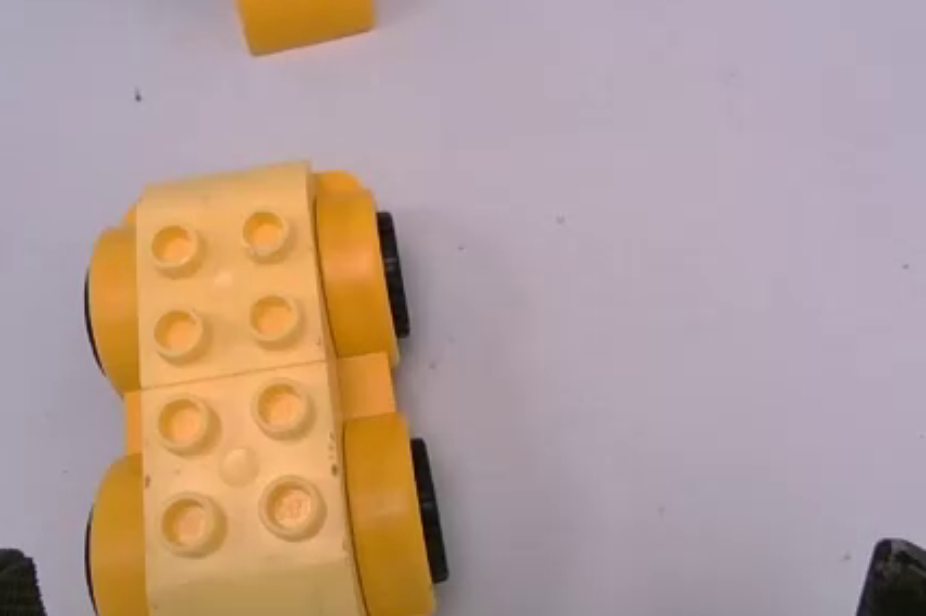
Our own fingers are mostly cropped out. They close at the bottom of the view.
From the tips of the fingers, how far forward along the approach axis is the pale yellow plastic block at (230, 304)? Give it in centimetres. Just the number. 6.1
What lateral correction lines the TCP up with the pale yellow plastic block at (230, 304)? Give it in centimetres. left 3.8
